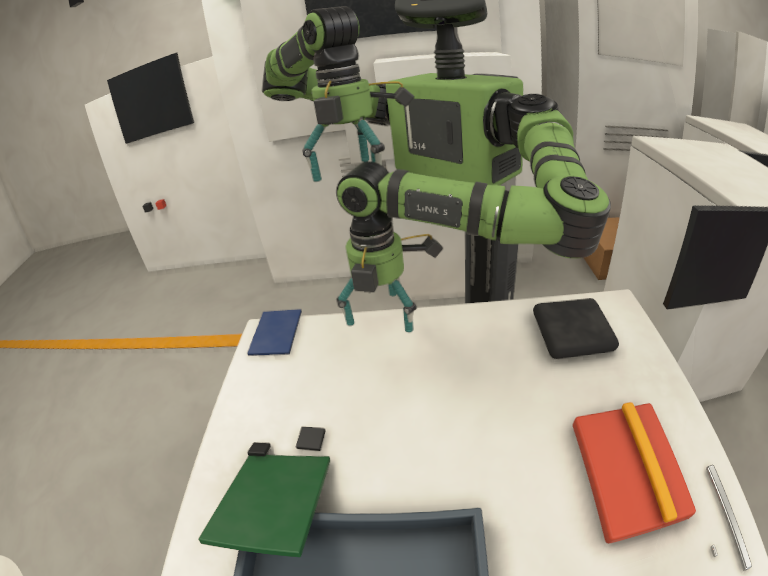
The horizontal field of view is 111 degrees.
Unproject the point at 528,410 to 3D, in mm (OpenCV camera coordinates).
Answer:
(225, 191, 572)

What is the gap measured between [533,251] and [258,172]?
1821mm

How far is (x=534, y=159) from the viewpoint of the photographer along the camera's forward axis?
55.6 cm

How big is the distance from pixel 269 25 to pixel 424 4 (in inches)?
54.52

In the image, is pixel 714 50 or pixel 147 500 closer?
pixel 147 500

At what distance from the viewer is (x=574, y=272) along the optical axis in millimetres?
2301

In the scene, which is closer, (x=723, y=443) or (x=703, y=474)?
(x=703, y=474)

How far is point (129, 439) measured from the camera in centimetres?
161.7

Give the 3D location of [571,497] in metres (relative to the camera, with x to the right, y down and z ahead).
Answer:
(0.253, 0.282, 0.442)

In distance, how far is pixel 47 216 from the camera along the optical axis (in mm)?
3721

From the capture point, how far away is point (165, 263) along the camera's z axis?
2930 millimetres

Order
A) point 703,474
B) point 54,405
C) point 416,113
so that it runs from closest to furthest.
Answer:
point 703,474
point 416,113
point 54,405

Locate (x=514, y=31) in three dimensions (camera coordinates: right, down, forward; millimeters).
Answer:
(652, -1282, 1624)

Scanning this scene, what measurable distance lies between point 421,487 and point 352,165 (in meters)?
1.876

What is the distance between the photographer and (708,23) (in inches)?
90.30

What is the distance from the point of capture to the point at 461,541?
41.3 centimetres

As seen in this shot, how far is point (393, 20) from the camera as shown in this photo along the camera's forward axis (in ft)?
5.201

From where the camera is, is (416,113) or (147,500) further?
(147,500)

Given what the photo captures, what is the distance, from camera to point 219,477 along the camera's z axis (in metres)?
0.528

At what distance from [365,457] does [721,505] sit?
542 millimetres

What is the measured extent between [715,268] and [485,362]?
0.914 m

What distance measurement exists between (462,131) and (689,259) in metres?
0.789

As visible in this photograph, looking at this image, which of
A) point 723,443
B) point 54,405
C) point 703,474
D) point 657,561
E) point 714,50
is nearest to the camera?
point 657,561
